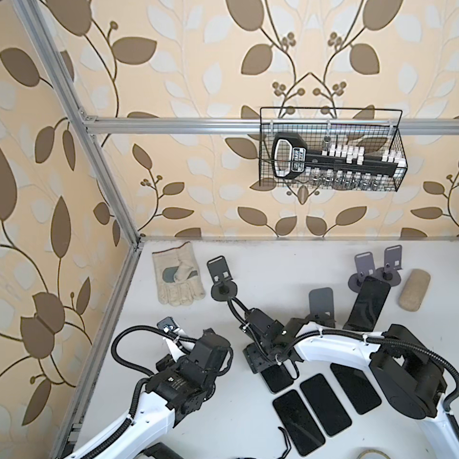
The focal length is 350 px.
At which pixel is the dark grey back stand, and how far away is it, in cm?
(224, 288), 109.7 cm
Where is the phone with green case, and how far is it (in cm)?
(317, 390), 88.9 cm
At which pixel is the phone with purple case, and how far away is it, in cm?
(291, 410), 86.6 cm
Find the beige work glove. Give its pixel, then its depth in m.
(176, 270), 1.124 m
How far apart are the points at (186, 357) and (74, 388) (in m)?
0.512
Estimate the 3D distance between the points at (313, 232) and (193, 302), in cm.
48.6
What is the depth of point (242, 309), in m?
0.838
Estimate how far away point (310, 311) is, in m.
0.936
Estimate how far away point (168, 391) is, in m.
0.577
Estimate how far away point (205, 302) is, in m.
1.075
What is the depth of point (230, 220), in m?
1.209
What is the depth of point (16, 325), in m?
0.739
